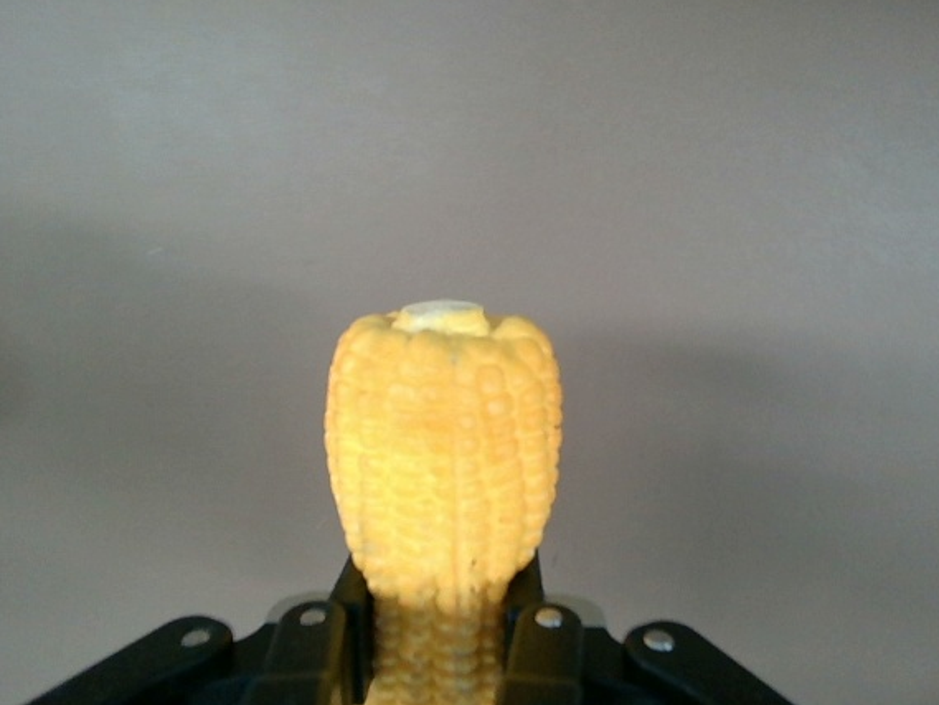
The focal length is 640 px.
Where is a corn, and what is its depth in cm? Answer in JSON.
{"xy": [443, 425], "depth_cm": 11.8}
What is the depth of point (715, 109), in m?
0.313
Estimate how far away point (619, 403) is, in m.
0.342
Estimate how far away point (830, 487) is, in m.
0.350
